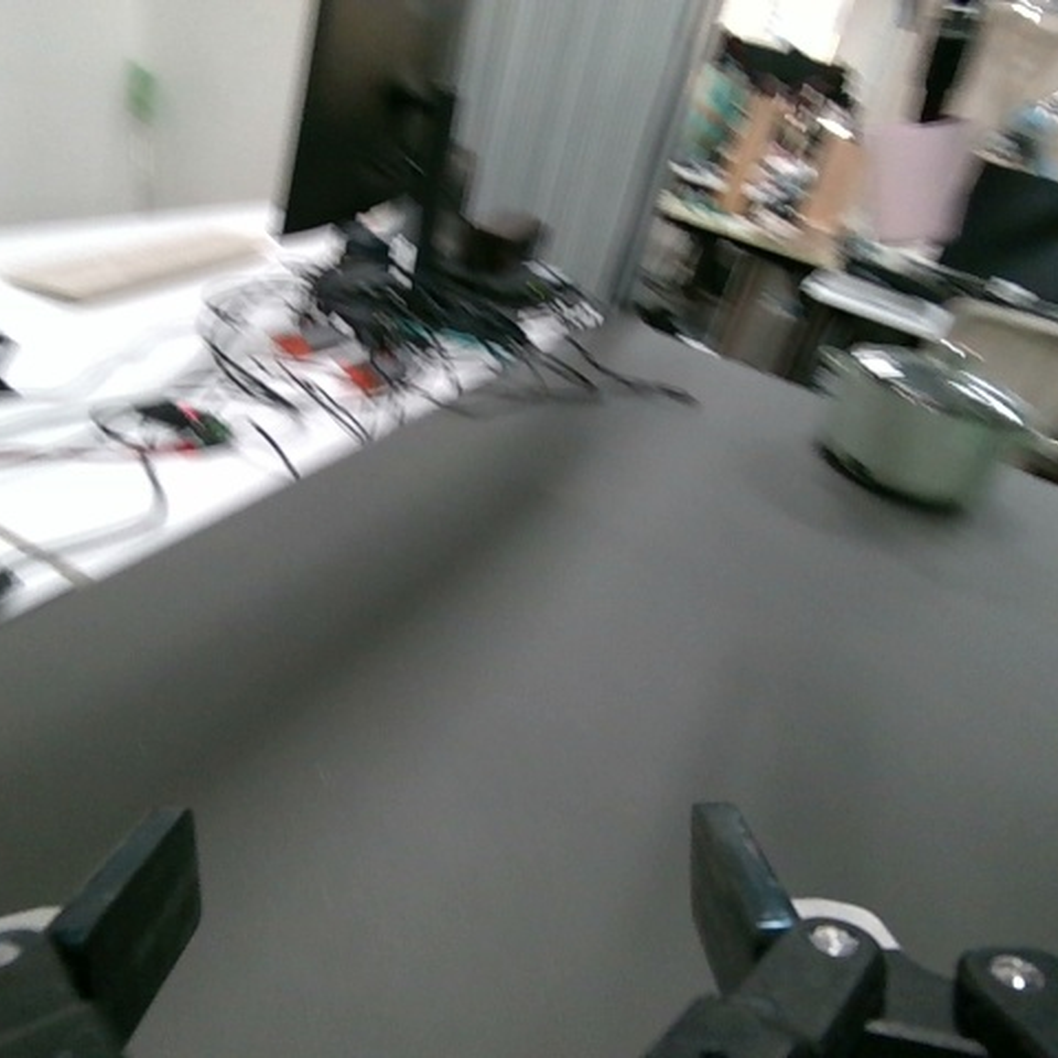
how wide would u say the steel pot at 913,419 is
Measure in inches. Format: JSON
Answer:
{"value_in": 9.3}
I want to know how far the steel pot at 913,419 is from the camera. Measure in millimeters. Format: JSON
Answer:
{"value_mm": 1092}
